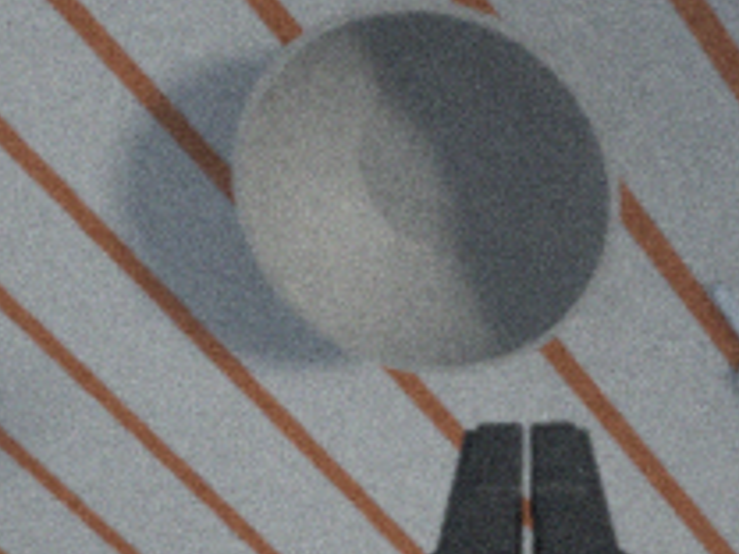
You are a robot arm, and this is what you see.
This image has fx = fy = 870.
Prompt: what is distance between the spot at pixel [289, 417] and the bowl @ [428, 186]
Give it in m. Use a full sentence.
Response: Taking depth into account, the spot at pixel [289, 417] and the bowl @ [428, 186] are 0.117 m apart.

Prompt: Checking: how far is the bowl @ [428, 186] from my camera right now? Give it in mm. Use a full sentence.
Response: From where the picture was taken, the bowl @ [428, 186] is about 299 mm away.

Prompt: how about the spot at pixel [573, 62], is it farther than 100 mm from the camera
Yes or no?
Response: yes

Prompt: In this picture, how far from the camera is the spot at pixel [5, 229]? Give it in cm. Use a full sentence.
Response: The spot at pixel [5, 229] lies at roughly 35.6 cm from the camera.

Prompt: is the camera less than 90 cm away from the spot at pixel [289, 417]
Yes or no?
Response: yes

